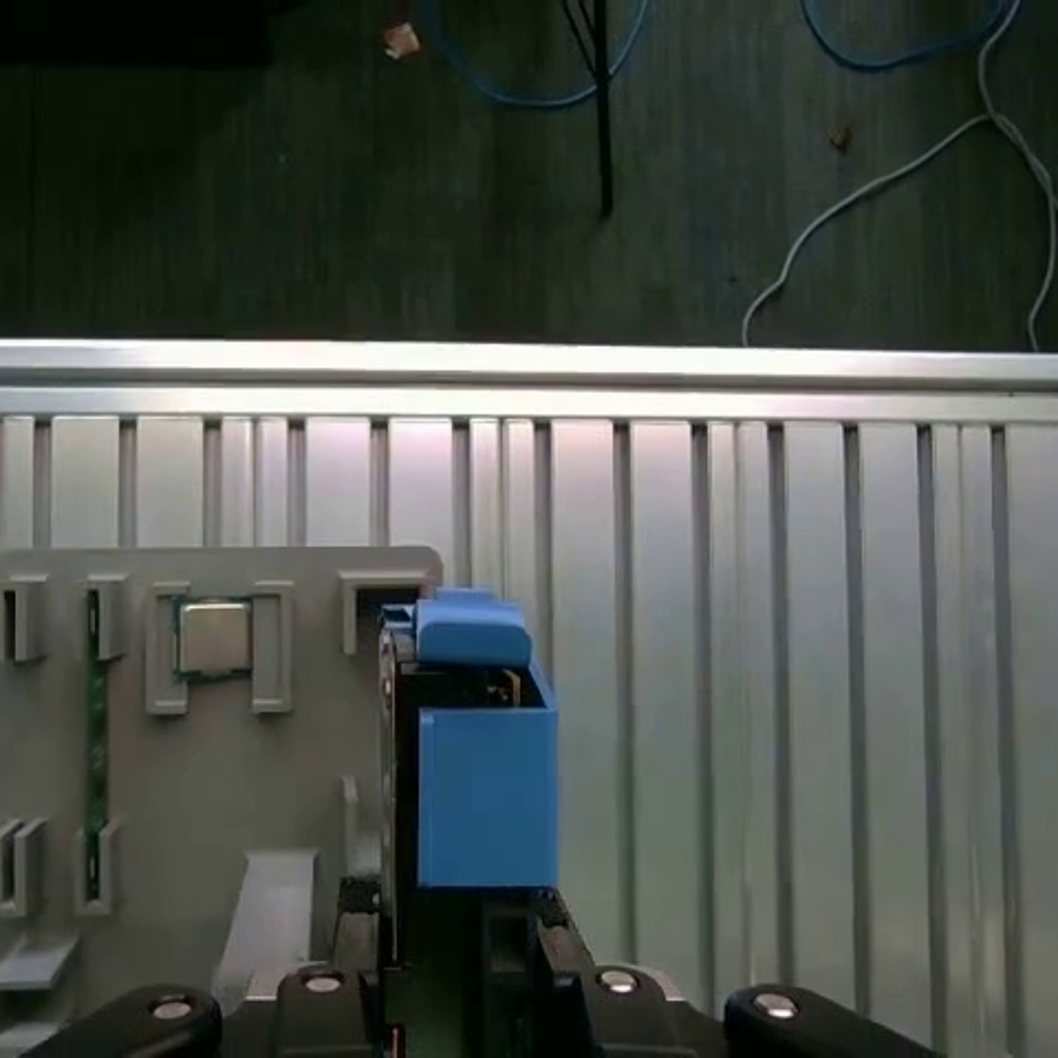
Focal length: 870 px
Input: Set the gripper width for the square silver chip: how wide is it?
Output: 3.1 centimeters
Input: Checking: how far is the green memory stick located at column 100, row 704 from the ribbed aluminium bench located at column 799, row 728?
Output: 33.4 centimeters
Input: Of the green memory stick and the disk, which is a longer way from the camera?
Output: the green memory stick
